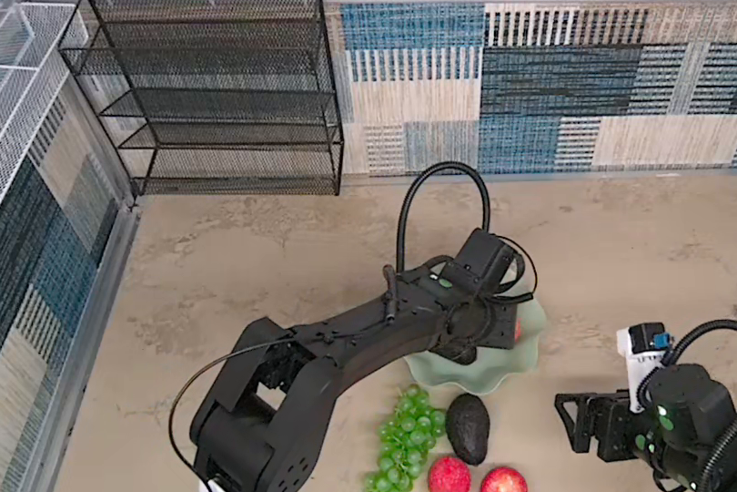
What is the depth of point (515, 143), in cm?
122.7
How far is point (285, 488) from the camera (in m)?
0.558
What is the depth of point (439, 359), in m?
0.983
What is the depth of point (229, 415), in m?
0.554
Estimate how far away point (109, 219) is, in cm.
123.4
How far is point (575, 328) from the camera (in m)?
1.050
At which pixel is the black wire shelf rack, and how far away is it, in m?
(201, 92), 1.130 m
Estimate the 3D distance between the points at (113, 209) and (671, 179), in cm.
101.0
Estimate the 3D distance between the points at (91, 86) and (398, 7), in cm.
50.9
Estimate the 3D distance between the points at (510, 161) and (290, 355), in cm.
77.6
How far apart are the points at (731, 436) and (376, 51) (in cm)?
75.5
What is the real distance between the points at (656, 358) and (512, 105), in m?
0.579
